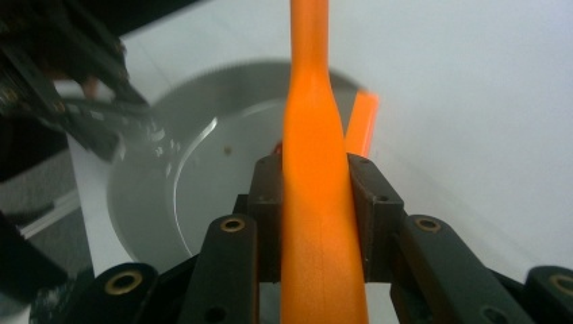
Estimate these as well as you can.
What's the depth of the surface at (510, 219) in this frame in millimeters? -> 156 mm
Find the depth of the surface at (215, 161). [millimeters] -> 222 mm
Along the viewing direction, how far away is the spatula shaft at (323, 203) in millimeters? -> 86 mm
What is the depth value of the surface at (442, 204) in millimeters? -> 169 mm
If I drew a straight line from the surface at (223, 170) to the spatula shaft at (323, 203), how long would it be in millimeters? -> 142 mm
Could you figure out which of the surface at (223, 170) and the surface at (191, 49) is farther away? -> the surface at (191, 49)
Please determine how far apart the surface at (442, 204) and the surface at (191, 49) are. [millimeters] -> 293 mm
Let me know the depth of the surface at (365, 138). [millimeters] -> 202 mm
